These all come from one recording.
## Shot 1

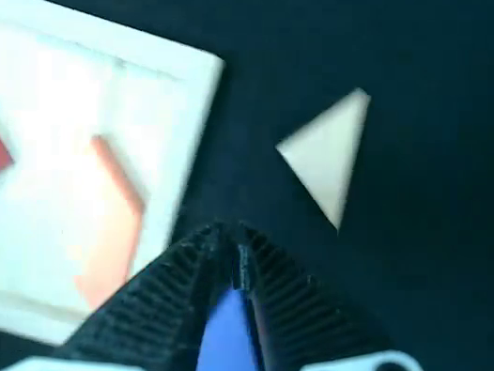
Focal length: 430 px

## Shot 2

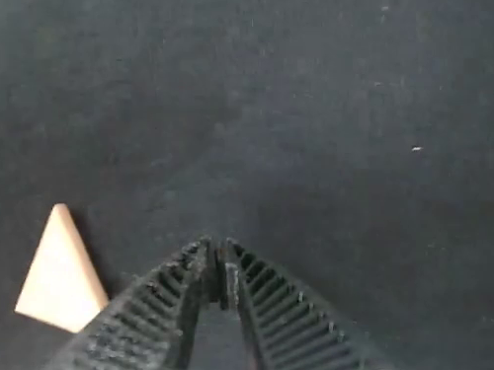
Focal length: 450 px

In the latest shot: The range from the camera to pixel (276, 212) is 148 mm.
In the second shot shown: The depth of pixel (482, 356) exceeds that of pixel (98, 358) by 58 mm.
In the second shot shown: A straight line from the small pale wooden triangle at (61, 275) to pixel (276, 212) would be 73 mm long.
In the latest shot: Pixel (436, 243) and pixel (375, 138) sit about 39 mm from each other.
